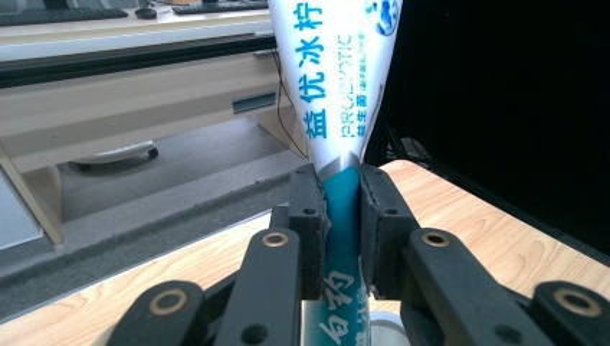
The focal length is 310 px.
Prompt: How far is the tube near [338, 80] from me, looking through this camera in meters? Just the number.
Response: 0.087

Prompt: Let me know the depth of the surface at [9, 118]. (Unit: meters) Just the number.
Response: 1.002

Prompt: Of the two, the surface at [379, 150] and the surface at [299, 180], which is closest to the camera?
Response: surface at [299, 180]

